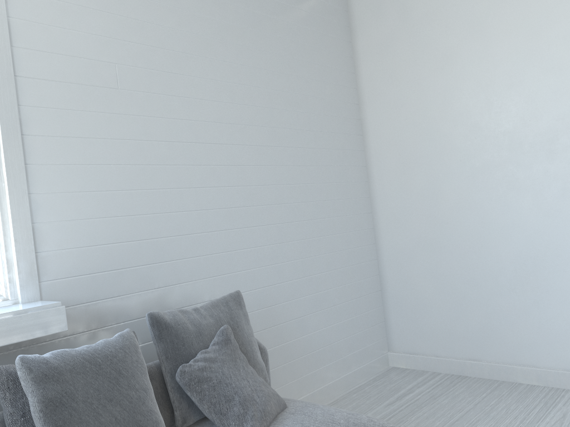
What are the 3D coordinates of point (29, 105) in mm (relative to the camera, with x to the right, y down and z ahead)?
(-1290, -593, 2495)

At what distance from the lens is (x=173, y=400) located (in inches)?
93.5

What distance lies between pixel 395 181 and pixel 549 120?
1.33 metres

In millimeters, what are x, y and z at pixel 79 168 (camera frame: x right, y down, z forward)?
(-1106, -292, 2653)

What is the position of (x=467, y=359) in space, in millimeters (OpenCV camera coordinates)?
(1535, 1155, 4156)

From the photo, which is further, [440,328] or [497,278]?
[440,328]

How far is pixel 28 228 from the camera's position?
2.43 metres

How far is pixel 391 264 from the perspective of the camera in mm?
4578

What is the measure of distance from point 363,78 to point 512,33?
52.9 inches

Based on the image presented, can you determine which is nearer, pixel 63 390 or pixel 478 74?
pixel 63 390

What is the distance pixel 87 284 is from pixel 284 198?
1.66 meters

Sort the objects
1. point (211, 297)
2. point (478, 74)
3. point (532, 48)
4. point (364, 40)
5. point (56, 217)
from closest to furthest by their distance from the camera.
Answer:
point (56, 217), point (211, 297), point (532, 48), point (478, 74), point (364, 40)

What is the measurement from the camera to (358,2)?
4.59 m

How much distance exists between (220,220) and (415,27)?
8.03 ft

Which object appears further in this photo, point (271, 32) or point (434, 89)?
point (434, 89)

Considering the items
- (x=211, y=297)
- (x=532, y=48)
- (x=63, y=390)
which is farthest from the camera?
(x=532, y=48)

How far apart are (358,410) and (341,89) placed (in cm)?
273

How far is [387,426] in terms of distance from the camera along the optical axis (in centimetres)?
230

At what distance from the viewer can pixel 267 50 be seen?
381cm

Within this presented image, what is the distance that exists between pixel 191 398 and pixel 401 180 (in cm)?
286

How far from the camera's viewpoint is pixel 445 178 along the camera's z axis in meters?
4.16

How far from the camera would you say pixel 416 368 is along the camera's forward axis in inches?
176

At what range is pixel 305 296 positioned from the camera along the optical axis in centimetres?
390
